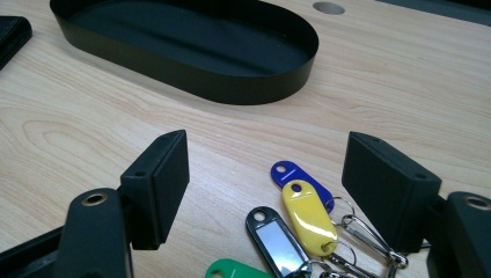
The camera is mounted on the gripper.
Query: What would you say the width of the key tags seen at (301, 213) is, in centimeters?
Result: 2.1 cm
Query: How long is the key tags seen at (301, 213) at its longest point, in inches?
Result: 1.9 in
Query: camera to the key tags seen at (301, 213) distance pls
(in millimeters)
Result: 146 mm
